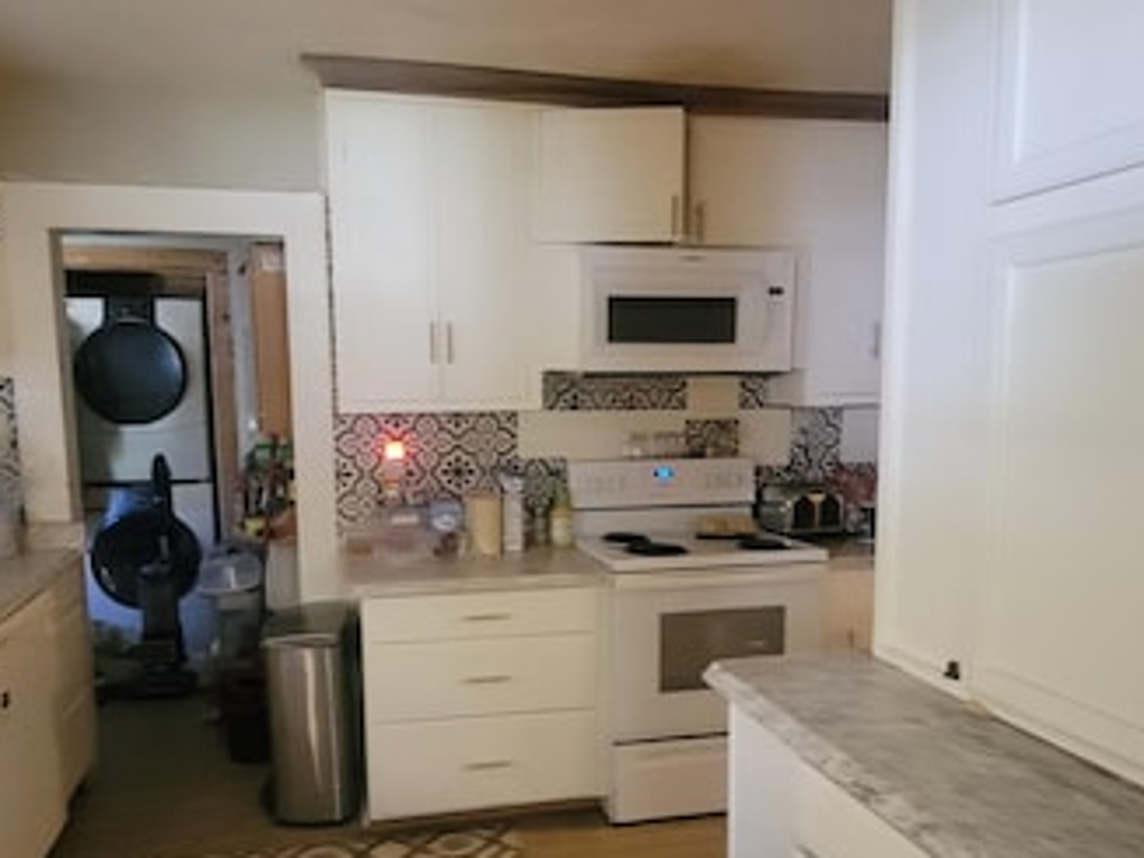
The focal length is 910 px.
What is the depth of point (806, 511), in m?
3.529
